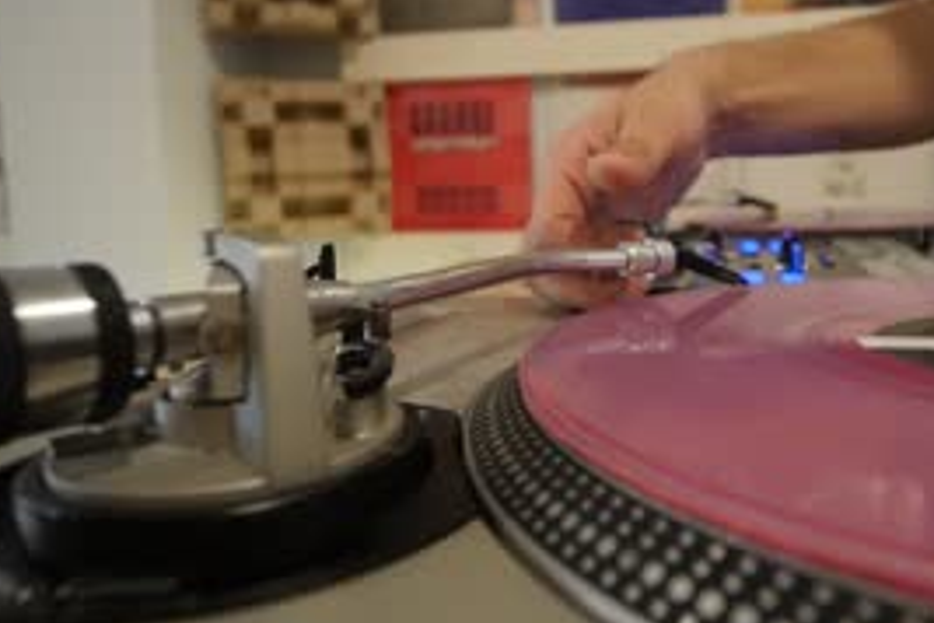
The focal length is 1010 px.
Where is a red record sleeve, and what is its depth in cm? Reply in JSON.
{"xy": [460, 155], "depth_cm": 199.5}
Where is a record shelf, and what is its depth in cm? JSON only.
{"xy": [715, 29], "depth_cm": 185.2}
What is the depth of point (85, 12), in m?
1.734
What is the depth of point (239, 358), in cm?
63.6
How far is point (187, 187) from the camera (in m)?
1.778
